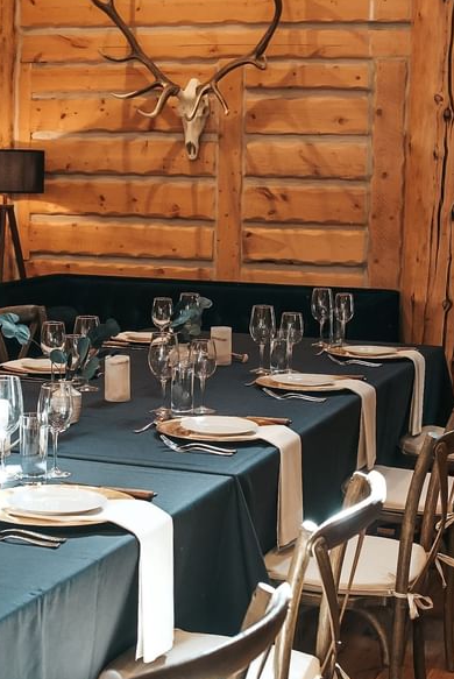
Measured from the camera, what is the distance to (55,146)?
8.16 meters

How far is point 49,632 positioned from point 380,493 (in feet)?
2.44

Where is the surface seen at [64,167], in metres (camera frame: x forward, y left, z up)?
(8.15, 1.08, 1.14)

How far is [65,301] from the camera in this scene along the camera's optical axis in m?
7.68

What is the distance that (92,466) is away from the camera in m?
2.97

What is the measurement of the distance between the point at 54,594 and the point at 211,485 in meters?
0.78

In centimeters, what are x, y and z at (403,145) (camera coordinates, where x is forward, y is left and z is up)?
(740, -106, 117)

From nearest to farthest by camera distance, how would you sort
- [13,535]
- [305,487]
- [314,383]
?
[13,535] < [305,487] < [314,383]

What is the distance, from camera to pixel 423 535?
3.28 m

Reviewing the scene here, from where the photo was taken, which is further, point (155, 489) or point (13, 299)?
point (13, 299)

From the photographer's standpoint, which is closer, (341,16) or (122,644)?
(122,644)

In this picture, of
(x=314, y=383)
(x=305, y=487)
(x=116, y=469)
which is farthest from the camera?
(x=314, y=383)

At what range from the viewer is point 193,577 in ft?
9.10

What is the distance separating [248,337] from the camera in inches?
220

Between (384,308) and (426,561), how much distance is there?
13.0 feet

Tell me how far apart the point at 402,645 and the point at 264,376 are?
4.08 feet

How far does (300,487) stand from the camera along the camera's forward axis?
336 centimetres

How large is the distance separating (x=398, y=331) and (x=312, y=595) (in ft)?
14.0

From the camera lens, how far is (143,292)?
7.51 m

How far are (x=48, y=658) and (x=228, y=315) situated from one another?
205 inches

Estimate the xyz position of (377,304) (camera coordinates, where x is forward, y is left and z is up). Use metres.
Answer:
(7.13, -0.87, 0.20)

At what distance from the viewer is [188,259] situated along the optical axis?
793 centimetres

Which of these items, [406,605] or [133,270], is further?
[133,270]
